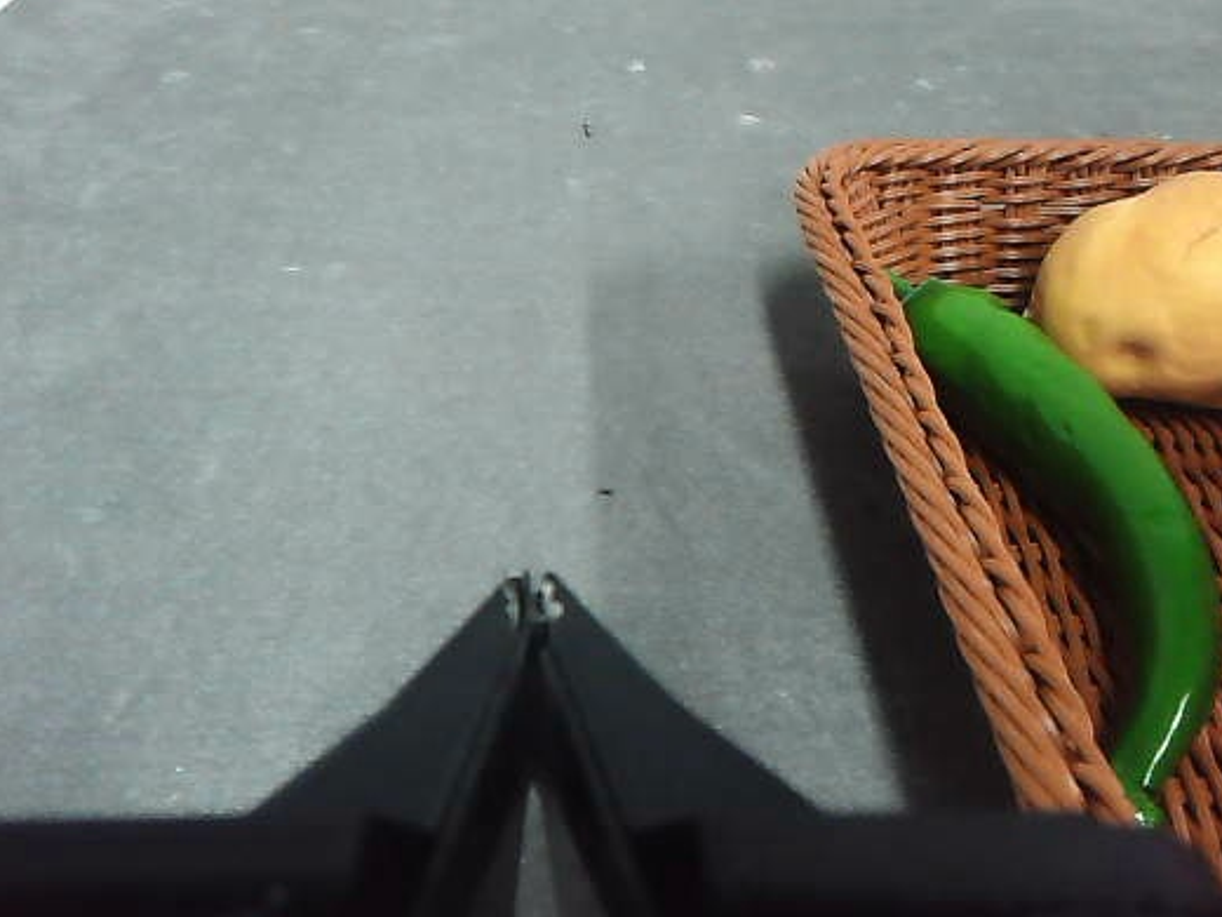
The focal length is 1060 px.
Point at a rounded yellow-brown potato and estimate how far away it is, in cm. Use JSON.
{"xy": [1150, 292], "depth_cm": 28.3}
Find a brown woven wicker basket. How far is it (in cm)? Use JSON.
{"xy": [971, 210], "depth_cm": 33.2}
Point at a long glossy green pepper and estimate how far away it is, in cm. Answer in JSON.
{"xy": [1023, 398], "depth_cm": 27.6}
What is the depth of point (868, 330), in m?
0.26
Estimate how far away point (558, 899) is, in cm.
20.7
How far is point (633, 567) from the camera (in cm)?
27.7
